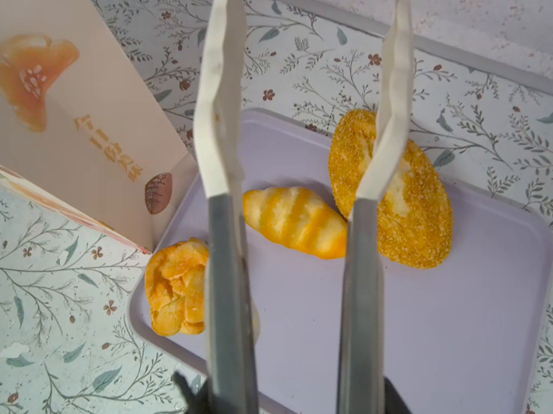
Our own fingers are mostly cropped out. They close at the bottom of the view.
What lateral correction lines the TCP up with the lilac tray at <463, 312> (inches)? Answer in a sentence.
With respect to the gripper tips, the lateral displacement of the lilac tray at <463, 312> is 6.5 inches right.
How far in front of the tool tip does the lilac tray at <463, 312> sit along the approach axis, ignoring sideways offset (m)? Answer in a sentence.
Looking down the gripper's axis, the fingertips are behind the lilac tray at <463, 312> by 0.191 meters.
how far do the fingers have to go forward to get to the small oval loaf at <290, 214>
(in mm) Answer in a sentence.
The approach-axis offset between the TCP and the small oval loaf at <290, 214> is 242 millimeters.
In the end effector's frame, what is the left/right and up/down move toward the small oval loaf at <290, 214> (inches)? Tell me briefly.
Move the gripper 0.2 inches left and 3.1 inches down.
